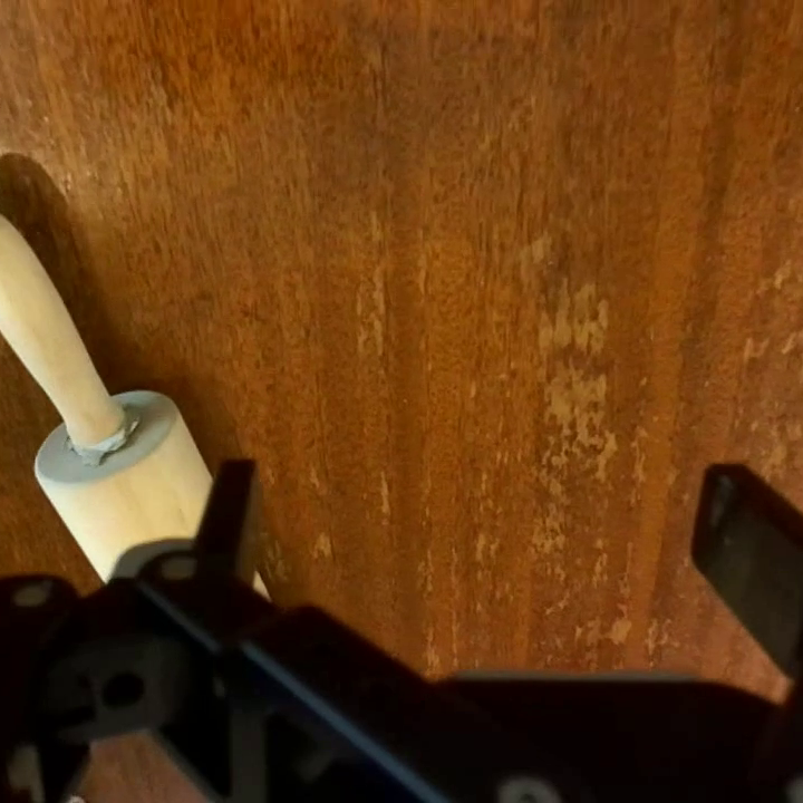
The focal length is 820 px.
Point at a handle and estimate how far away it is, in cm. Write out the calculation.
Position in the image: (8, 277)
Edge pixels: (7, 341), (64, 306)
Apparent size = sqrt((64 - 7)^2 + (341 - 306)^2) = 67 px
Real size: about 2.3 cm
Distance = focal length * real size / apparent size = 820 * 2.3 / 67 = 28.1 cm
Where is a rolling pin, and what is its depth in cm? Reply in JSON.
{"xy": [122, 472], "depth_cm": 29.8}
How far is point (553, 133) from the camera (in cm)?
30.5
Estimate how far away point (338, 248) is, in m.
0.315
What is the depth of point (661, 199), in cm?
32.7
